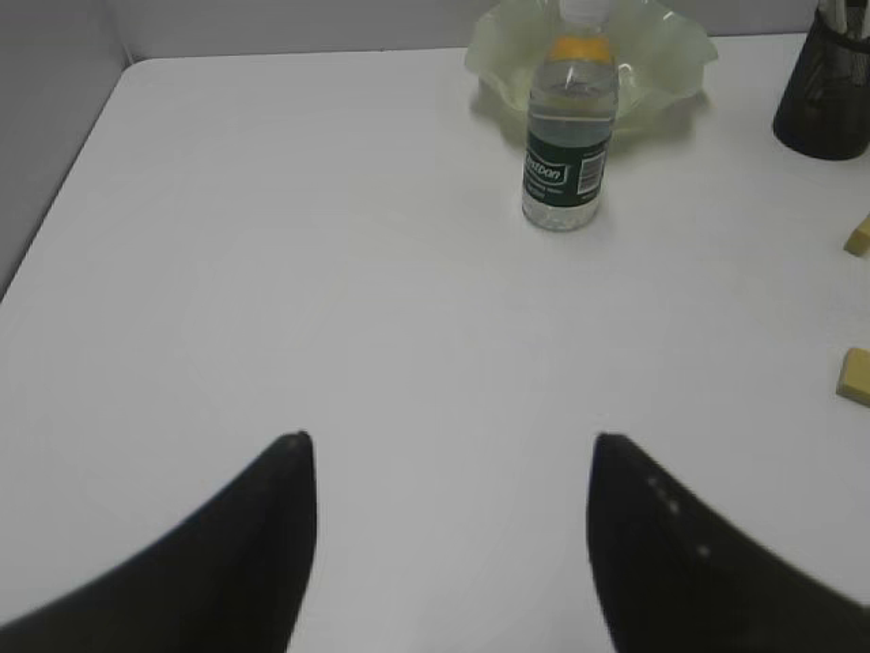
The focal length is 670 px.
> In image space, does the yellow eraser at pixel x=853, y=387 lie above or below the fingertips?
In the image, the yellow eraser at pixel x=853, y=387 is above the fingertips.
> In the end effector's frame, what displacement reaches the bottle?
8.4 centimetres right, 4.9 centimetres up and 34.4 centimetres forward to get there.
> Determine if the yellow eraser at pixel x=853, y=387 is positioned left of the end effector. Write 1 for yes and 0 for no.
0
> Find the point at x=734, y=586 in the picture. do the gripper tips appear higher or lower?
The gripper tips are higher in the picture.
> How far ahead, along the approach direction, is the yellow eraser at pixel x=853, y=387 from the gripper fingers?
25.2 centimetres in the pointing direction.
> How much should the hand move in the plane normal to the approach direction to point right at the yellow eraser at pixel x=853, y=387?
The sideways and vertical offset from the gripper's axis to the yellow eraser at pixel x=853, y=387 is 24.1 centimetres right and 11.5 centimetres down.
